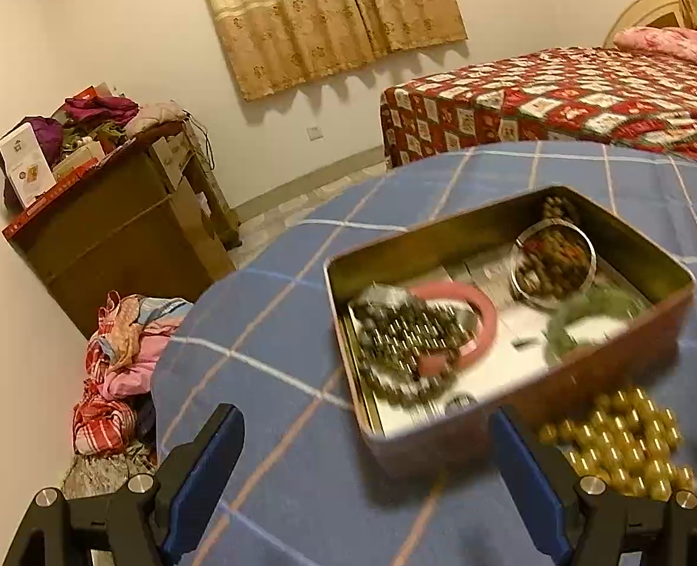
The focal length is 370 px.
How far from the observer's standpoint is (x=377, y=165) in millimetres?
2338

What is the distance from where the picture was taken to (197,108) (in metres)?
1.862

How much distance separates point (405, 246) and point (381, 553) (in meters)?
0.201

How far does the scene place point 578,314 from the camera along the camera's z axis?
0.642 ft

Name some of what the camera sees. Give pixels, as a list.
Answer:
- floor (262, 234)

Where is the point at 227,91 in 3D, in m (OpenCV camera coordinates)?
(-0.718, -1.137, 1.875)

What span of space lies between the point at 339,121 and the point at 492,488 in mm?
2339

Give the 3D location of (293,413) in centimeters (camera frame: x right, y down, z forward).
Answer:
(-3.4, 7.9, 21.1)

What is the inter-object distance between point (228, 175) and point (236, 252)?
54.9cm

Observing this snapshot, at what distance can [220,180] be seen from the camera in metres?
2.140

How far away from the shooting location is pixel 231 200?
2230 millimetres

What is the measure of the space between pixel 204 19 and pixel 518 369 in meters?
2.307

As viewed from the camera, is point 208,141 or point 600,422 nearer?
point 600,422

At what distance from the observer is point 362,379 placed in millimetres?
213

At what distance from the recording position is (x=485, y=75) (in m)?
1.059

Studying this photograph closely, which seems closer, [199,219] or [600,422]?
[600,422]

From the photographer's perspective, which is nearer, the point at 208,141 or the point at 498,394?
the point at 498,394

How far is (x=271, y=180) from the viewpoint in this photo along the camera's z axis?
88.70 inches
